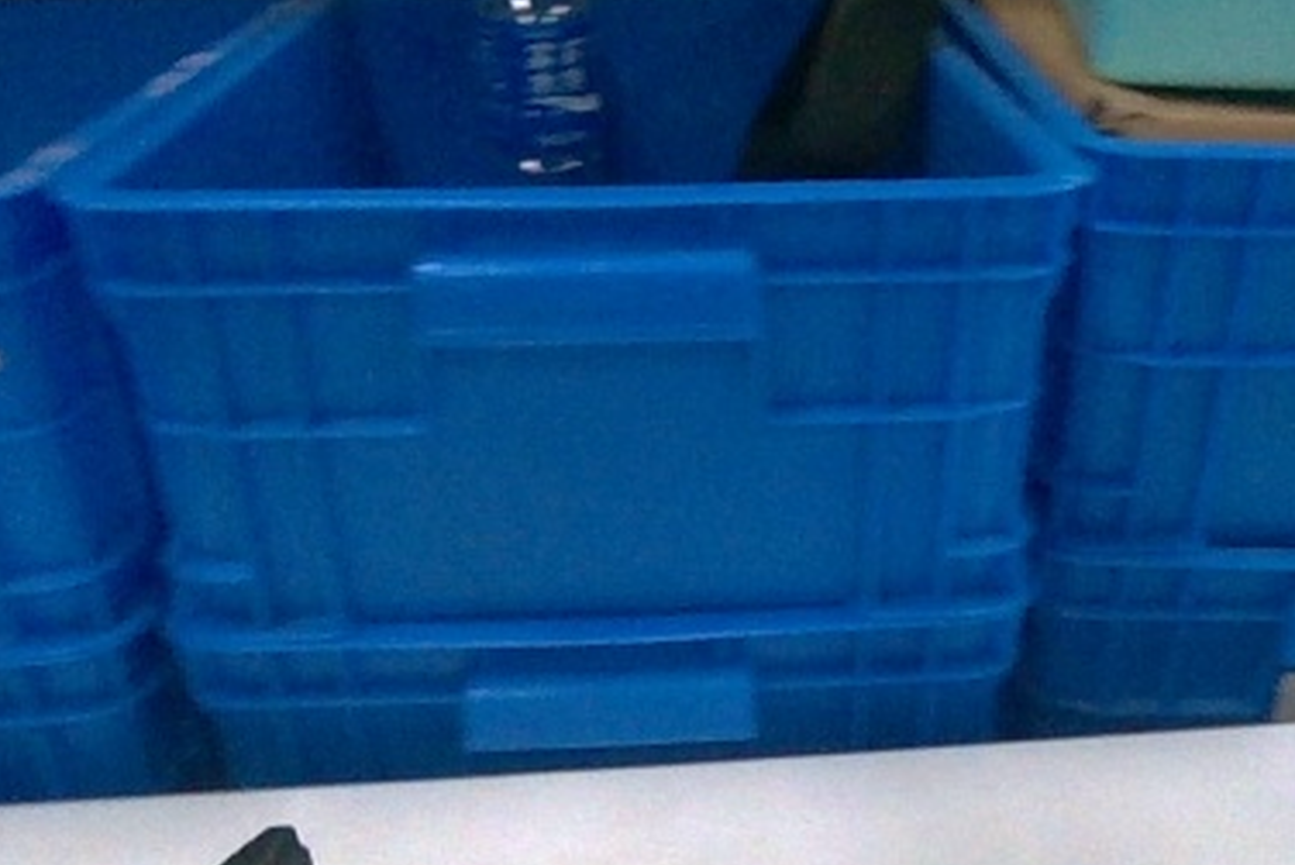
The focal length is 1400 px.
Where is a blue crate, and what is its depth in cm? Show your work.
Location: (442, 394)
Endpoints: (112, 313), (1052, 284)
Apparent size = √((1052 − 112)² + (313 − 284)²) = 940 px
Actual size ≈ 29.3 cm
Depth = focal length × actual size / apparent size = 1400 × 29.3 / 940 = 43.6 cm
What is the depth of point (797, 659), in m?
0.51
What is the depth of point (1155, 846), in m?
0.47
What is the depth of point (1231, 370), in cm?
50.5
